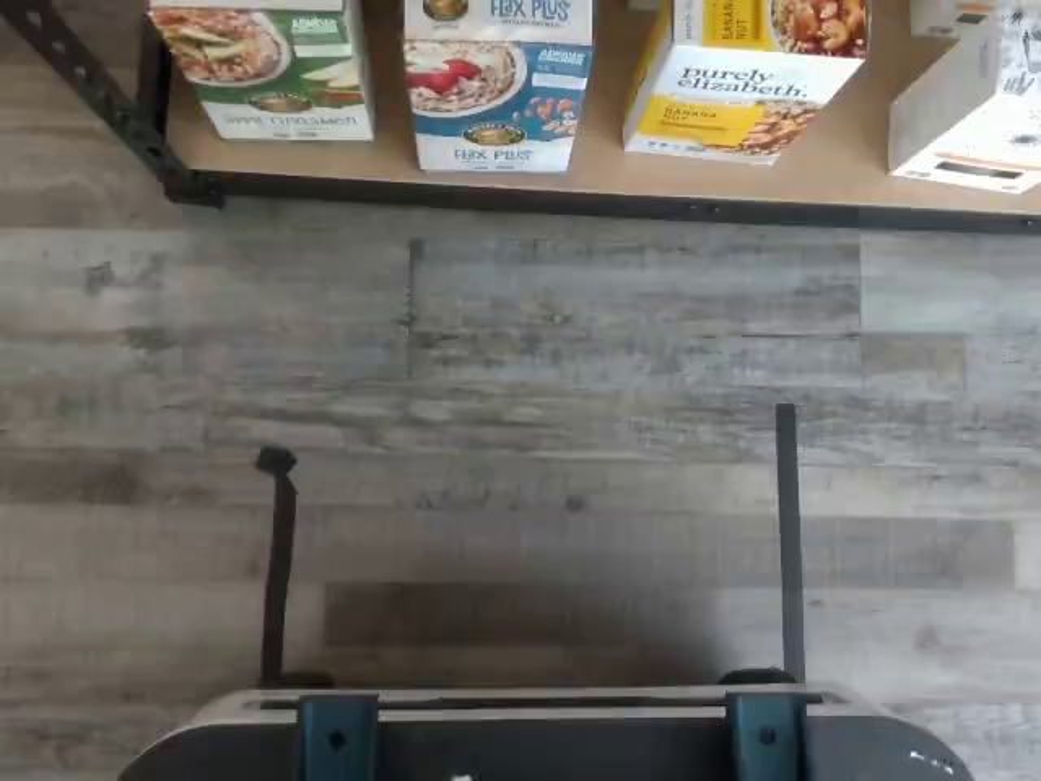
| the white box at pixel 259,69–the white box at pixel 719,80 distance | 32.4 cm |
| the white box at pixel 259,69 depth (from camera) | 69.5 cm |
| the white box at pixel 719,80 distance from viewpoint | 69.2 cm |
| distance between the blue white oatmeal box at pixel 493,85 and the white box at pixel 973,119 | 35.6 cm |
